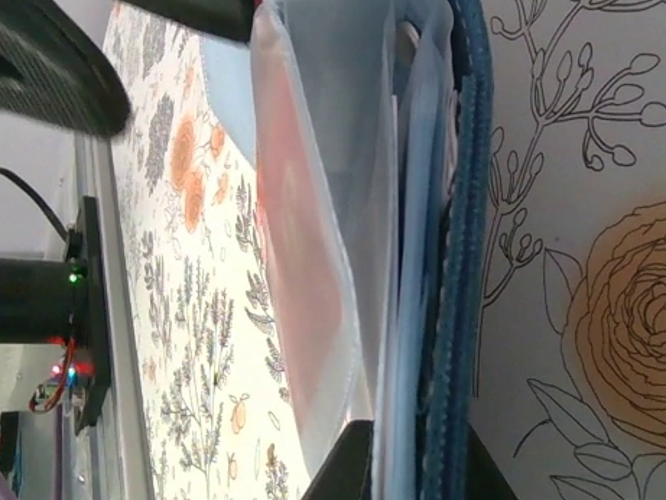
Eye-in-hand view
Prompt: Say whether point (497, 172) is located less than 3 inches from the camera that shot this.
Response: no

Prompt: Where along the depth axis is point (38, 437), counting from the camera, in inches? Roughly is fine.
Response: 26 inches

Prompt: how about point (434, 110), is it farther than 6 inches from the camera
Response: no

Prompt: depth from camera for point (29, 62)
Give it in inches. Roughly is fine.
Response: 4 inches

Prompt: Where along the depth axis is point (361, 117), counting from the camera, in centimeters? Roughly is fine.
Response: 8 centimeters

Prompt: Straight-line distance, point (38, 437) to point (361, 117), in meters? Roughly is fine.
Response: 0.69 meters

